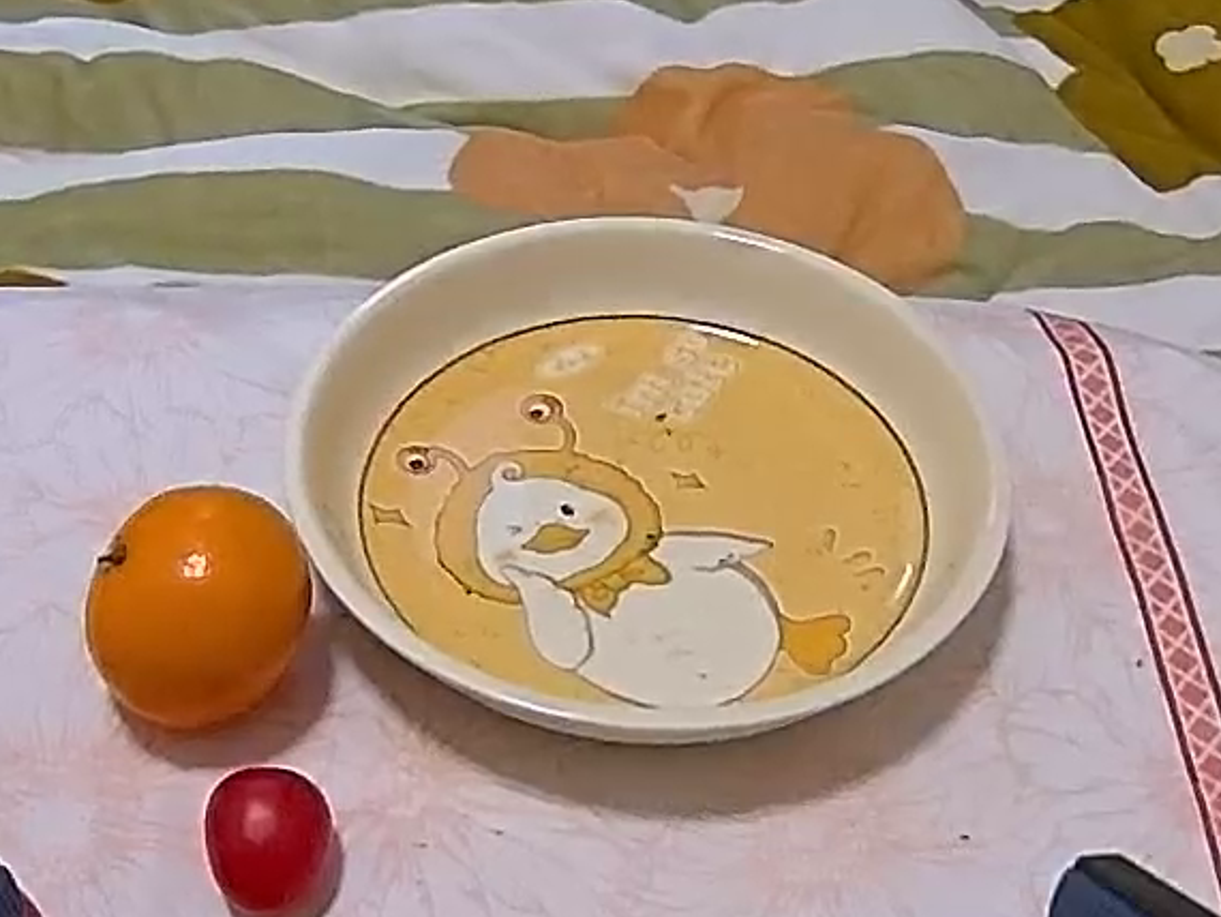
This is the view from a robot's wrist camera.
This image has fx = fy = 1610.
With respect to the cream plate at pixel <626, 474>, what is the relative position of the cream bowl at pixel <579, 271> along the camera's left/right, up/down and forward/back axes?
left 0.012 m, up 0.065 m and forward 0.042 m
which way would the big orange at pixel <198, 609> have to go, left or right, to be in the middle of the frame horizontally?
right
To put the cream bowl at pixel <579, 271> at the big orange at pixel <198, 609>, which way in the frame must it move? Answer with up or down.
down
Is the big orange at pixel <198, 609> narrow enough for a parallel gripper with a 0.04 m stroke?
nope
